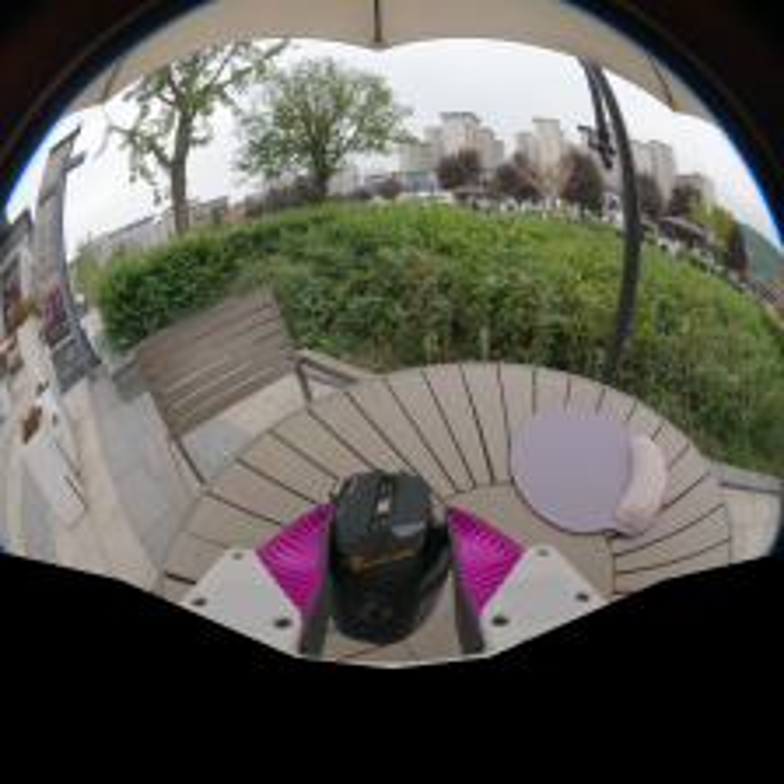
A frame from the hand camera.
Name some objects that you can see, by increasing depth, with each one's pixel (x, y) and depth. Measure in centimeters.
purple mouse pad: [572, 467], 34.2 cm
brown slatted chair: [215, 358], 78.3 cm

